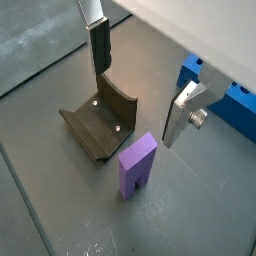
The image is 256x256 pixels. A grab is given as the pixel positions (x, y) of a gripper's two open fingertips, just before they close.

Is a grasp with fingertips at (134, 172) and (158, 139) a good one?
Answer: No

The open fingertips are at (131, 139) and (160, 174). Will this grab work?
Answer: Yes

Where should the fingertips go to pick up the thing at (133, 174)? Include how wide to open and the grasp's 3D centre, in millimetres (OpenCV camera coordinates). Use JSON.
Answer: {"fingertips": [[108, 162], [165, 164]], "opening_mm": 85, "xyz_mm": [18, 40, 232]}

